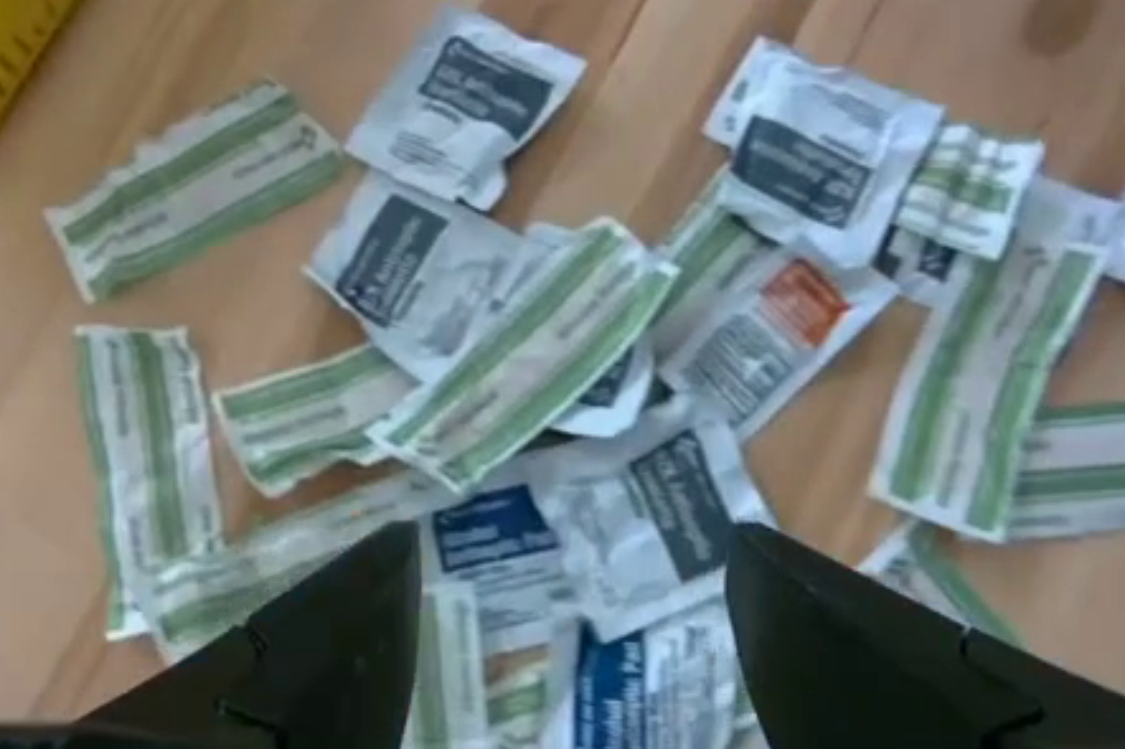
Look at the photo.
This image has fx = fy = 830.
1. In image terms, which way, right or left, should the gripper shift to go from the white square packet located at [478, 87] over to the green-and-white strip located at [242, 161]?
Left
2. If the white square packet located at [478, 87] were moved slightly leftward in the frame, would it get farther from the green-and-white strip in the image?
No
